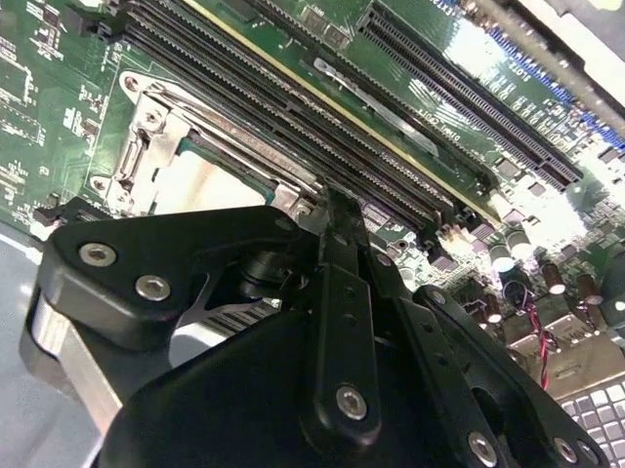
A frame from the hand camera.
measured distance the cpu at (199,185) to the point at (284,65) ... 6.1 centimeters
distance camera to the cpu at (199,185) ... 16.1 centimeters
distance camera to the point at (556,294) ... 17.0 centimeters
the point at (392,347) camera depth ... 9.2 centimeters
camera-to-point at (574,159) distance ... 13.6 centimeters
